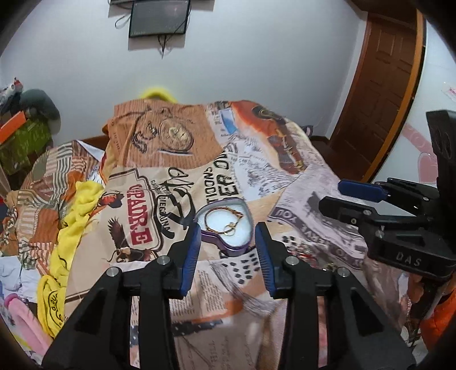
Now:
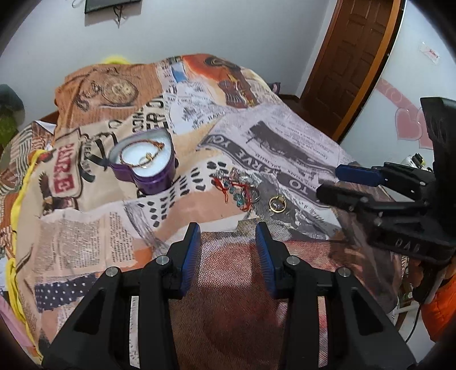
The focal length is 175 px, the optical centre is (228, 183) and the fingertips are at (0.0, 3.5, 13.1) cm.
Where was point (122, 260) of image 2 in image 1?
[215, 309]
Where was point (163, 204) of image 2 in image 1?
[245, 266]
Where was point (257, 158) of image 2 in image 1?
[314, 231]
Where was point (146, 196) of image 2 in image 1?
[228, 257]
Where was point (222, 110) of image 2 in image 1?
[282, 179]
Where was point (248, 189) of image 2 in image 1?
[311, 258]
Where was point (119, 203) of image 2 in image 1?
[205, 262]
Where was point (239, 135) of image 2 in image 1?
[301, 209]
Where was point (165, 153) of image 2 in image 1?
[244, 223]
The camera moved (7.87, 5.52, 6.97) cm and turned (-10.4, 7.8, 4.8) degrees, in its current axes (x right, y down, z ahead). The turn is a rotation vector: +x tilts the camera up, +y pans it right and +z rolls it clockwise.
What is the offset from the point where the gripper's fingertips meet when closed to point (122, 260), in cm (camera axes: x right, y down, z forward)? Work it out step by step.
Match in image 1: (215, 309)
Lens distortion: too large to triangulate
Depth ≈ 14.6 cm
Right of the camera ≈ -11.1 cm
Down from the camera ≈ 8.2 cm
From the fingertips = (right, down, depth) - fingertips = (-11.1, 8.2, 14.6) - (0.0, 3.5, 13.1) = (-11.1, 4.7, 1.5) cm
Between the fingers? no
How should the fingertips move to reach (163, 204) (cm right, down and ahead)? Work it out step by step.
Match in image 1: (245, 266)
Lens distortion: too large to triangulate
Depth ≈ 20.4 cm
Right of the camera ≈ -8.1 cm
Down from the camera ≈ 2.6 cm
From the fingertips = (right, down, depth) - fingertips = (-8.1, 2.6, 20.4) - (0.0, 3.5, 13.1) = (-8.1, -0.9, 7.3) cm
Between the fingers? no
